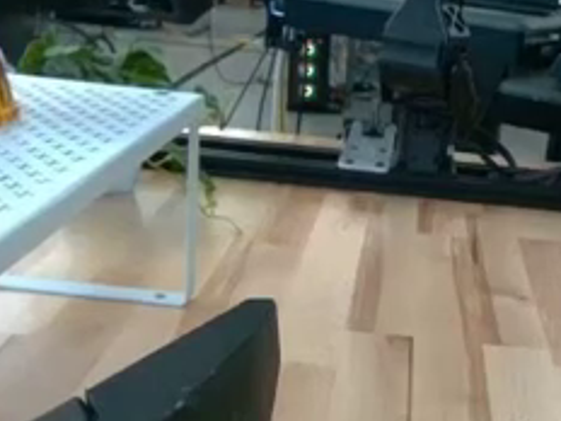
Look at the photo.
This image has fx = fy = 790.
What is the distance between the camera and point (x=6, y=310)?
526 mm
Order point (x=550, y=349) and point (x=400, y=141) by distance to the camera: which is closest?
point (x=550, y=349)
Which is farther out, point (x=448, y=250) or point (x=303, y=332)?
point (x=448, y=250)
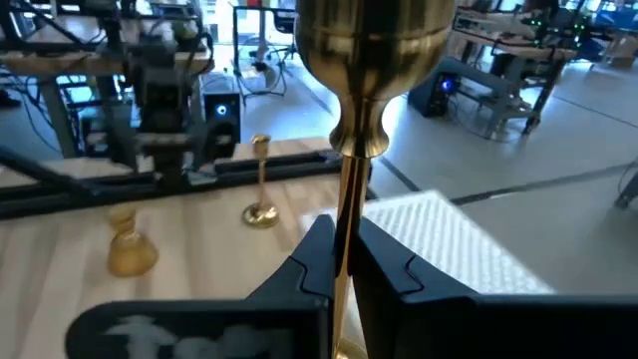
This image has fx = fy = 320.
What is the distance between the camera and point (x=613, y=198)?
2383 mm
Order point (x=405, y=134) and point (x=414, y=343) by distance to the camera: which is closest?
point (x=414, y=343)
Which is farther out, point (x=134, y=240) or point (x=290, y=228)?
point (x=290, y=228)
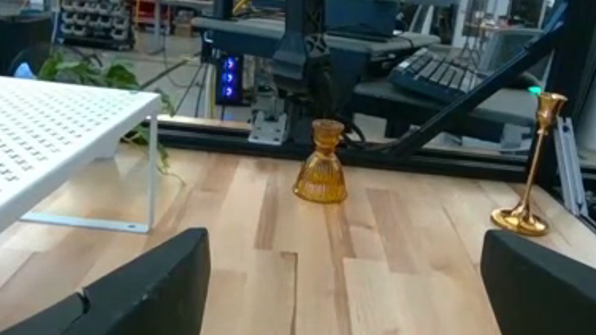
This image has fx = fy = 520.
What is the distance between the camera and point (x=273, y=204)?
602 mm
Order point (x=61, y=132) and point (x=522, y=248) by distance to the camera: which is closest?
point (x=522, y=248)
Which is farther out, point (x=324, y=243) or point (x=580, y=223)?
point (x=580, y=223)
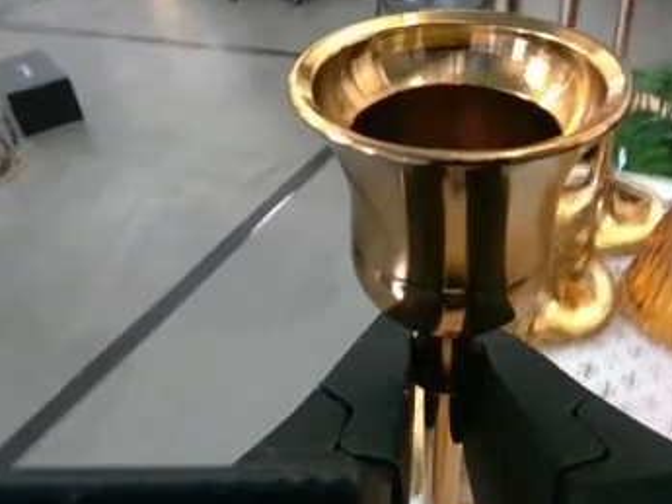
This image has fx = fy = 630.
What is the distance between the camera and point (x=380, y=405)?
70 mm
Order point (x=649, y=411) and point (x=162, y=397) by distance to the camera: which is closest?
point (x=649, y=411)
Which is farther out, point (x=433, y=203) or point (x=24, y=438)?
point (x=24, y=438)
